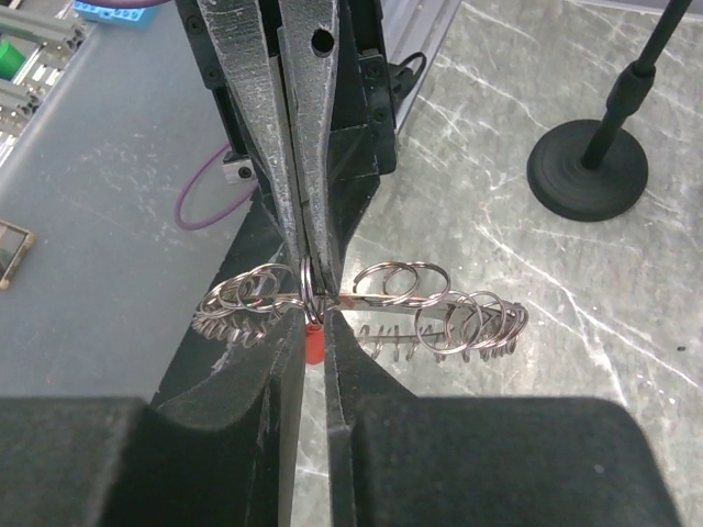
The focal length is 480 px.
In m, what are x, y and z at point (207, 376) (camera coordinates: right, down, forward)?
(-0.148, 0.115, 0.483)

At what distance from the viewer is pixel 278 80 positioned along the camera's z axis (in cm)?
15.5

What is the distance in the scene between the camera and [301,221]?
14.6cm

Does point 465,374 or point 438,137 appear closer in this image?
point 465,374

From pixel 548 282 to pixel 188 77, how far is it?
511 millimetres

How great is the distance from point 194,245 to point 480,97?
1.198ft

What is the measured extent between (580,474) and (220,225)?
0.538 metres

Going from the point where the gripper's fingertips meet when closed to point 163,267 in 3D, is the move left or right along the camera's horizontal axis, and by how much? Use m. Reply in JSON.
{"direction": "left", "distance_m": 0.203}

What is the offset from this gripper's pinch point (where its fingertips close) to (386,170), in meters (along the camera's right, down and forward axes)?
(0.027, -0.058, 0.058)

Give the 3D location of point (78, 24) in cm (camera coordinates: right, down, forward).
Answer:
(-40.5, -35.4, 68.1)

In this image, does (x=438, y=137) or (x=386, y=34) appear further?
(x=386, y=34)

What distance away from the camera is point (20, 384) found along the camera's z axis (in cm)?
51.9

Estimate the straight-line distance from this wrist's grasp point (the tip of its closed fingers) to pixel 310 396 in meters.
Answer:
0.337

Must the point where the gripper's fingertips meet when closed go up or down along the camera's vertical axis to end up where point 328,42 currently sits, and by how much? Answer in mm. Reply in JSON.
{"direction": "up", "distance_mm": 90}

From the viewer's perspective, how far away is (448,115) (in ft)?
1.778

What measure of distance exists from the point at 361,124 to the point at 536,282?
335mm

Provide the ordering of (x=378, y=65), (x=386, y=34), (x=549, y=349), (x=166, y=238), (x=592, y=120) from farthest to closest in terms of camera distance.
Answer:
(x=386, y=34)
(x=166, y=238)
(x=592, y=120)
(x=549, y=349)
(x=378, y=65)

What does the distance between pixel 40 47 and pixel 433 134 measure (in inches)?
24.11

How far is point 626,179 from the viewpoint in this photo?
18.43 inches

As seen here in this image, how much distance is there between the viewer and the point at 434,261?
48.9cm

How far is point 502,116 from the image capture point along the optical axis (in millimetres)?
529

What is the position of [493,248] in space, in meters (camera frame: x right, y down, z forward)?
(0.142, -0.015, 0.484)

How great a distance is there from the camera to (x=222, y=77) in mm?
179

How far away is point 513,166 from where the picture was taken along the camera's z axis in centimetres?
50.8

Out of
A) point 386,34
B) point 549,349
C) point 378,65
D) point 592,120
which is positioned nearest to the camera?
point 378,65

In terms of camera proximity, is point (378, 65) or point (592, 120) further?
point (592, 120)

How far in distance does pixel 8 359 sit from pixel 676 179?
0.743 metres
